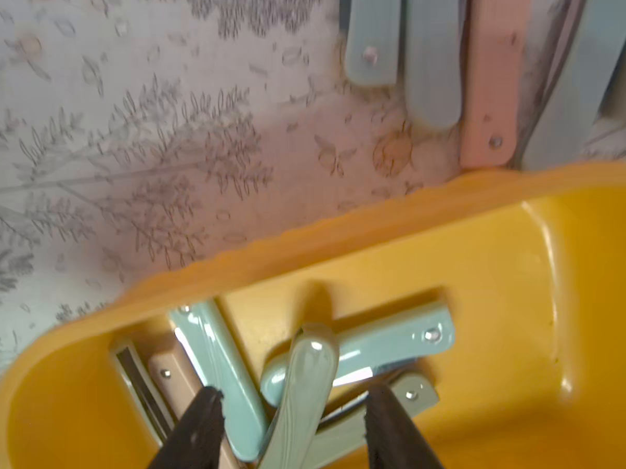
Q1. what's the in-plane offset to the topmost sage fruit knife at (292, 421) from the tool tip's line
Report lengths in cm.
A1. 0 cm left and 7 cm down.

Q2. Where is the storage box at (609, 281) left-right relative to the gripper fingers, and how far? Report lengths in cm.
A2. Looks like 13 cm right.

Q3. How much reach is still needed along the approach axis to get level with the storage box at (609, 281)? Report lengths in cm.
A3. The storage box at (609, 281): 6 cm.

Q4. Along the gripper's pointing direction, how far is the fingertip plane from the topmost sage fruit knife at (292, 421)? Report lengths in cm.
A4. 5 cm forward.

